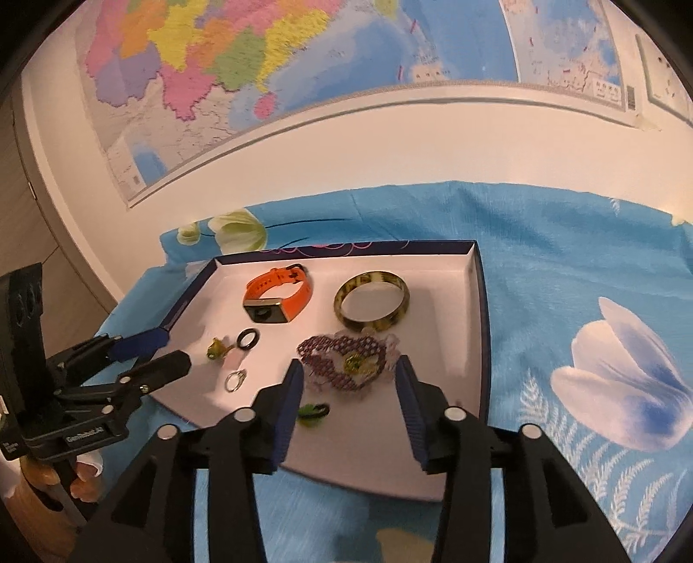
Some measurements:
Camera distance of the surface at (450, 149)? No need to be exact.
0.23m

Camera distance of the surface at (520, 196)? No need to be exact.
0.22m

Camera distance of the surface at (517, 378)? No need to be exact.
0.14m

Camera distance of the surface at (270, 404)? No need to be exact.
0.08m

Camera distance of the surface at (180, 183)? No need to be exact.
0.37m

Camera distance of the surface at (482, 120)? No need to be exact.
0.19m

